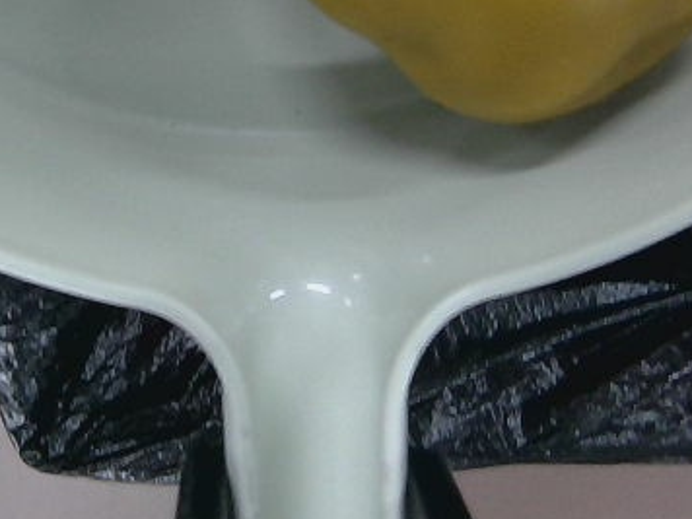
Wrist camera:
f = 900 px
the spot at (329,76) observed depth: 7.5 in
the spot at (533,276) observed depth: 5.7 in
the spot at (90,117) observed depth: 7.1 in
the spot at (310,432) observed depth: 5.6 in
